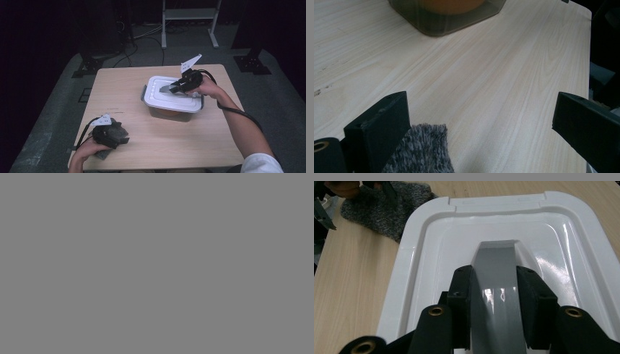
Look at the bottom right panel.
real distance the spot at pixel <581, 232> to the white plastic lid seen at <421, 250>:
5.3 inches
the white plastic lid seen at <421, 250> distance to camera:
6.4 inches
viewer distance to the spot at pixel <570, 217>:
6.5 inches
